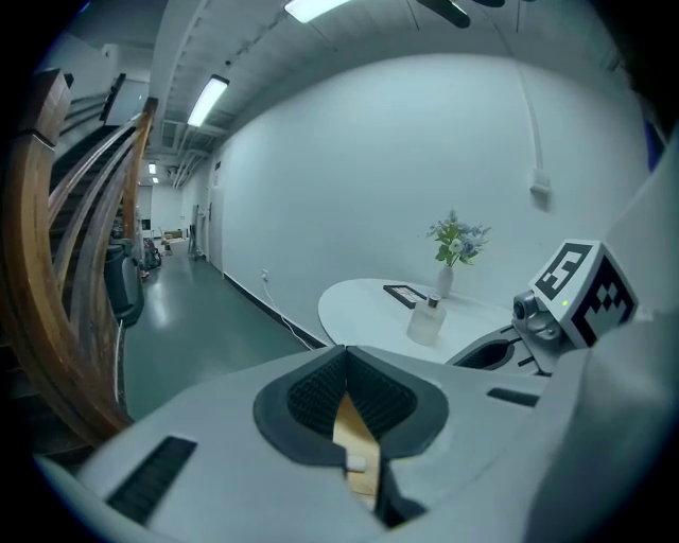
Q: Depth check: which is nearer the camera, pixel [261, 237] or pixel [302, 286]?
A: pixel [302, 286]
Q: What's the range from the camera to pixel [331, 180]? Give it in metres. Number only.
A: 0.90
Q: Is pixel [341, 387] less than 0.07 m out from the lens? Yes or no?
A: no
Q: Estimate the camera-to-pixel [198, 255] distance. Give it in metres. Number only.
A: 2.55
